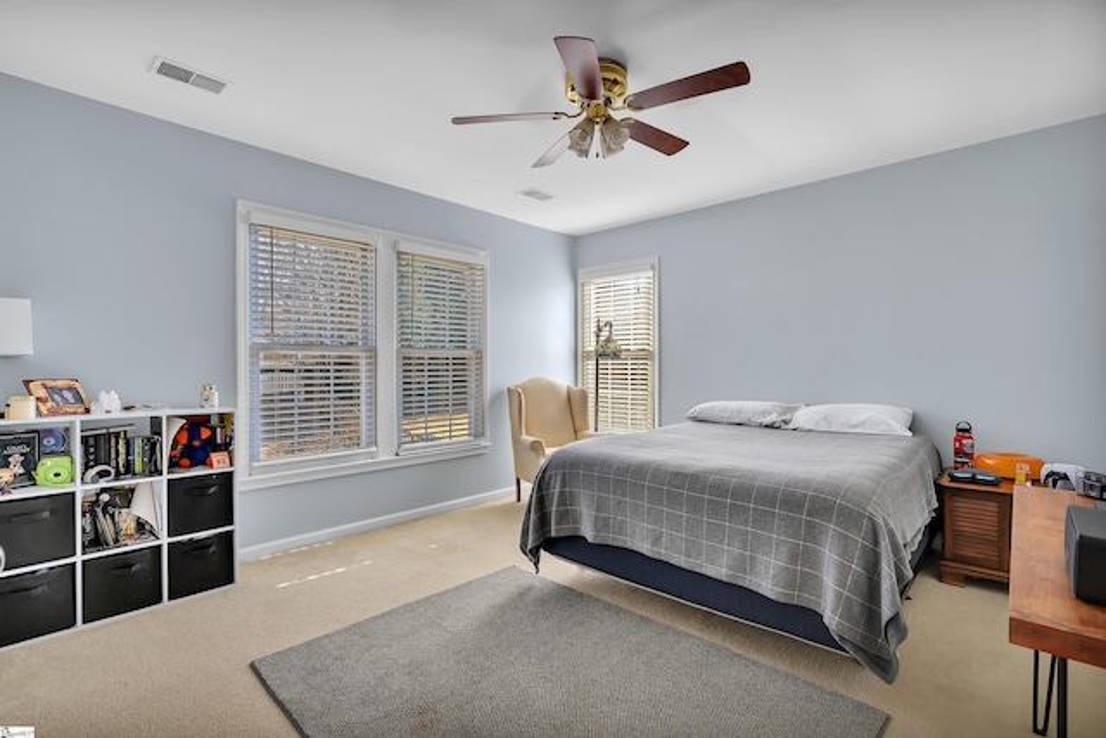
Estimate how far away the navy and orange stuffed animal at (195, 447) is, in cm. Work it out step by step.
Edges: (188, 422), (188, 468)
Actual size ≈ 25.4 cm
Apparent size = 468 - 422 = 46 px
Focal length ≈ 550 px
Depth = focal length × actual size / apparent size = 550 × 25.4 / 46 = 303.7 cm
